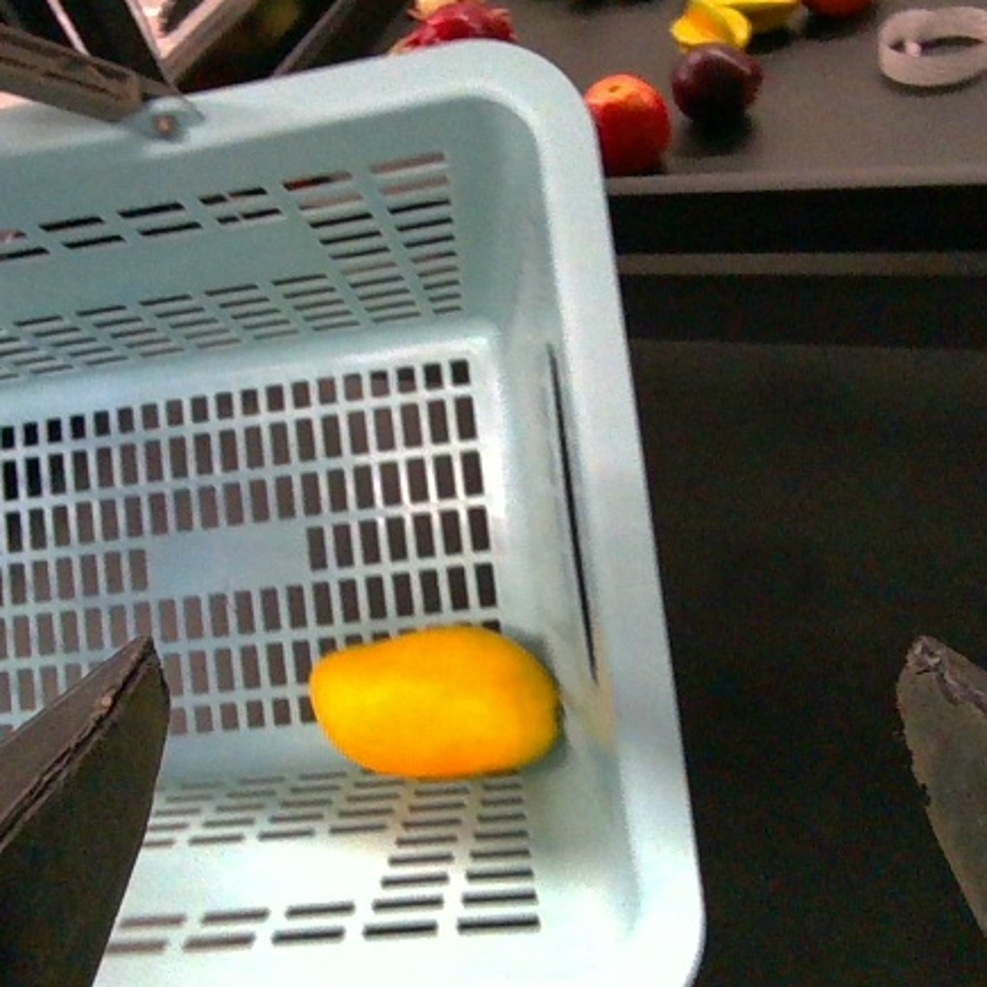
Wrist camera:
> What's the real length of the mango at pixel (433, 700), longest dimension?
about 10.5 cm
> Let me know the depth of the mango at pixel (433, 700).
about 37.4 cm
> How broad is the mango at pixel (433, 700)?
about 6.3 cm
